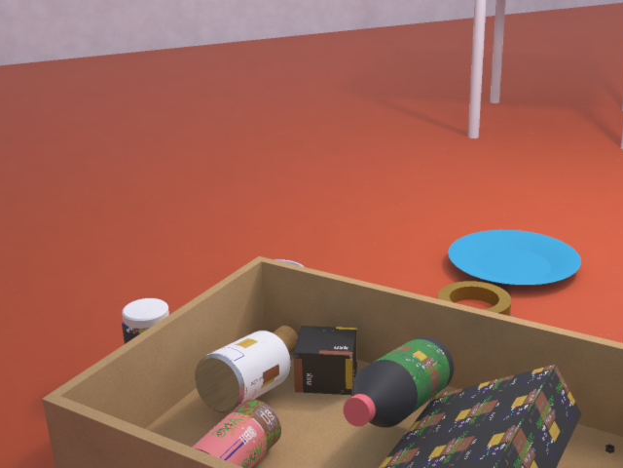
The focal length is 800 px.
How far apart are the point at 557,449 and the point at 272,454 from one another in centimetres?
32.9

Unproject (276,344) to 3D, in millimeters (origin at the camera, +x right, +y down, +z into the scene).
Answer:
(-44, 140, 1019)

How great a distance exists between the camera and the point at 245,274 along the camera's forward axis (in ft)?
3.671

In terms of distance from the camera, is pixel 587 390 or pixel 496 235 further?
pixel 496 235

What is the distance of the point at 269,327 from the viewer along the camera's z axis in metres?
1.185

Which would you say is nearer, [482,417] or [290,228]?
[482,417]

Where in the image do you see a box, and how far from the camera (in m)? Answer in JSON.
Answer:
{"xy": [325, 360], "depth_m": 1.024}

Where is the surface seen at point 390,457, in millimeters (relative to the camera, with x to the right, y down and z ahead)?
(83, 234, 838)

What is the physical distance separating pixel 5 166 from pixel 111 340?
0.953 m

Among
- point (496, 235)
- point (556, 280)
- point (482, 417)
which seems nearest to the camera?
point (482, 417)

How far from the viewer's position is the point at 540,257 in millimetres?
1398

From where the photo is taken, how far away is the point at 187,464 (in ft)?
2.497

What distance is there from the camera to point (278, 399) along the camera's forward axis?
1038 millimetres

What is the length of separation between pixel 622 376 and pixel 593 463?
0.104 meters

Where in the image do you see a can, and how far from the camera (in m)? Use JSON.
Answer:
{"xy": [241, 370], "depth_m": 0.947}

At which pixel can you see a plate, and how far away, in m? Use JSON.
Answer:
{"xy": [514, 256], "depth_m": 1.405}

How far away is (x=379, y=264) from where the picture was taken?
4.599 feet

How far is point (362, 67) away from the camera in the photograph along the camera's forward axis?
2.919 metres

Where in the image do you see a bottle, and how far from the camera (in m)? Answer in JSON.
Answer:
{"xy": [399, 383], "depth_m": 0.836}

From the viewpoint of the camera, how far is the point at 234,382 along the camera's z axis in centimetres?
94.5

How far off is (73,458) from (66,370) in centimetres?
27.7
